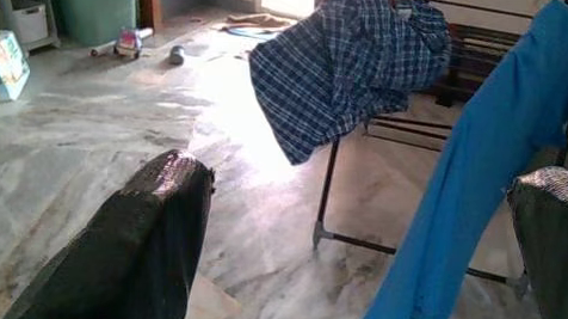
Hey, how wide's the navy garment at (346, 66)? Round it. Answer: 7 in
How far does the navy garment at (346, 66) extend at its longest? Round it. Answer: 12 in
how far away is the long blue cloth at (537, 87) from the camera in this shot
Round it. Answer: 26 in
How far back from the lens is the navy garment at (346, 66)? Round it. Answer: 26 in
